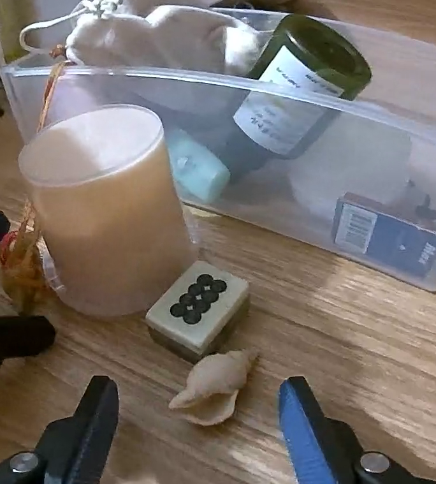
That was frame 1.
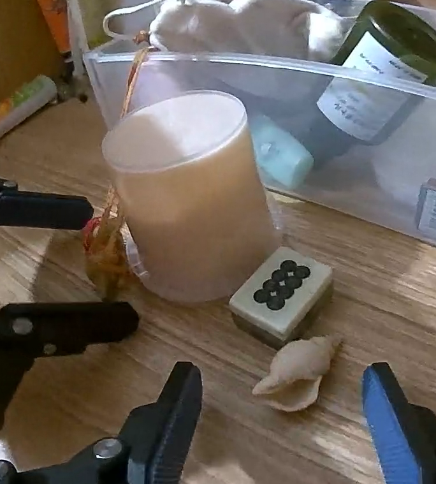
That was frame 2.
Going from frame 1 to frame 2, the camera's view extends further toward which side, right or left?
left

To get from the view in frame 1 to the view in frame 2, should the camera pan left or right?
left

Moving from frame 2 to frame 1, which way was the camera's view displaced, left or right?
right

